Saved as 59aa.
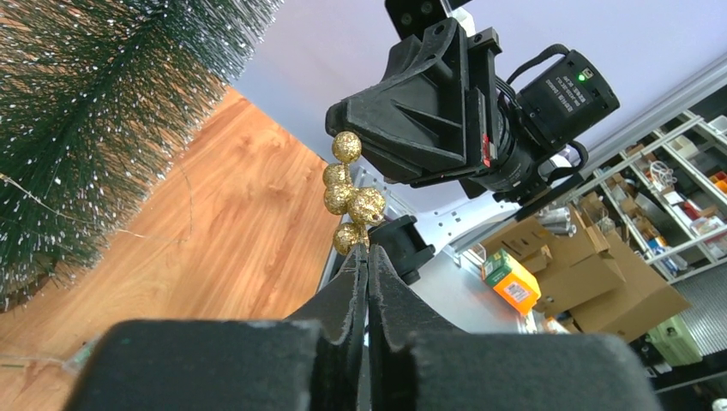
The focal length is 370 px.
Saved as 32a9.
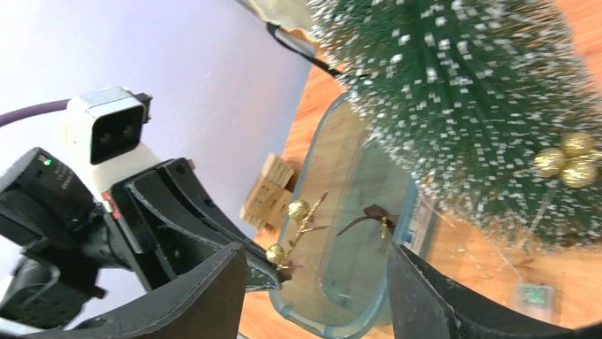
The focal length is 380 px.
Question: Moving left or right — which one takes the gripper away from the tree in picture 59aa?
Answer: Right.

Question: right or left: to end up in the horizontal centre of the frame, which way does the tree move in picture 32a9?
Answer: Left.

